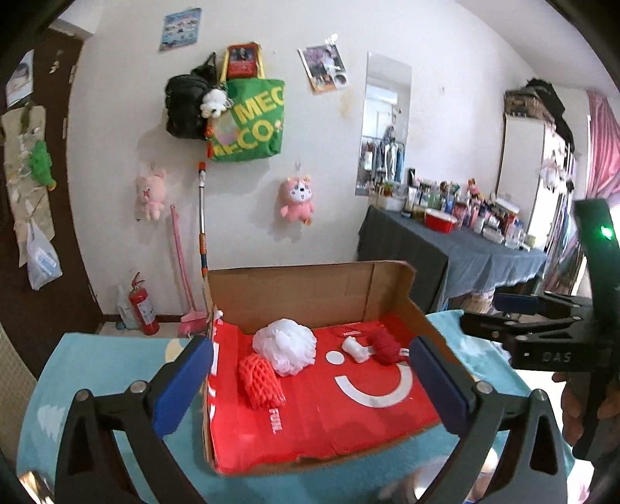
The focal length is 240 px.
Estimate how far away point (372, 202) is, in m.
1.314
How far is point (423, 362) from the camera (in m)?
0.091
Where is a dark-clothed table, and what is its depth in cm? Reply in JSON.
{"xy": [445, 248], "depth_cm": 82.7}
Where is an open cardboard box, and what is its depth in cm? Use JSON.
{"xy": [310, 294], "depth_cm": 41.0}
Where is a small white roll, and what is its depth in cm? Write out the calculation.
Pixel: (355, 347)
Edge pixels: (344, 339), (367, 360)
Span in pixels = √((367 − 344)² + (360 − 339)²) = 31 px
True span ≈ 5.4 cm
Depth = focal length × true span ÷ span in pixels = 240 × 5.4 ÷ 31 = 41.8 cm
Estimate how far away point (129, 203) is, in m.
0.982
